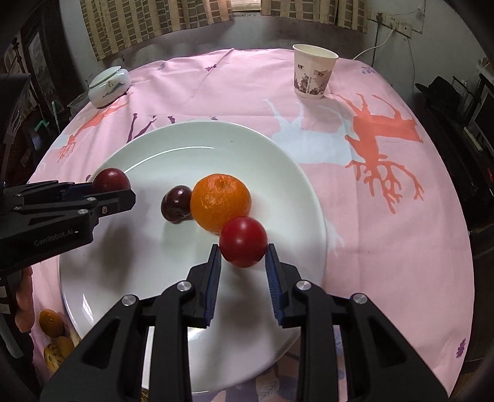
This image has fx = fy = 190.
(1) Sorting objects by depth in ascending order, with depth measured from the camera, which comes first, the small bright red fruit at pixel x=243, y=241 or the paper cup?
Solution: The small bright red fruit
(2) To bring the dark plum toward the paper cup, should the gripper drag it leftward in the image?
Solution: No
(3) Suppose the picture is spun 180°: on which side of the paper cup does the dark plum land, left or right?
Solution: Right
